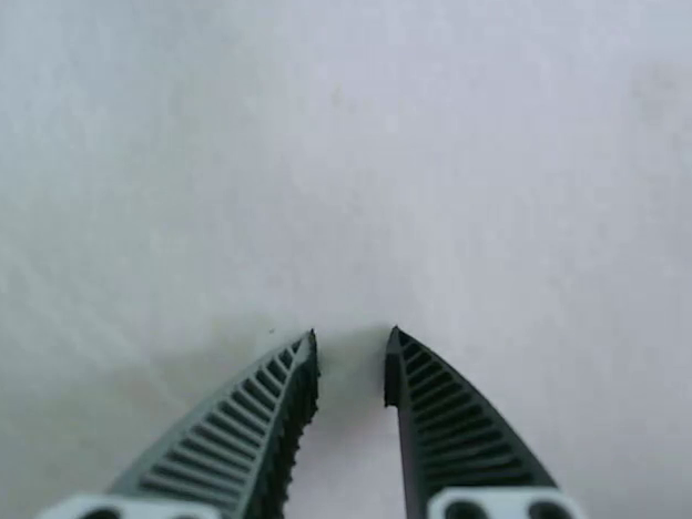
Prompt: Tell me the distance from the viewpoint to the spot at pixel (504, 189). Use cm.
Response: Approx. 14.4 centimeters

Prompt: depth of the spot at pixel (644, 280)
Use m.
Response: Approx. 0.149 meters

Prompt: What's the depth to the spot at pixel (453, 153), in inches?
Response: Approx. 5.6 inches

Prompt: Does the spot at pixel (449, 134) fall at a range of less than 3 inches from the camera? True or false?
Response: False

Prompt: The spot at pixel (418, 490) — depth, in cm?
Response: Approx. 9.1 centimeters

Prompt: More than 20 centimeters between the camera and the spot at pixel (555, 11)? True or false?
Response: False

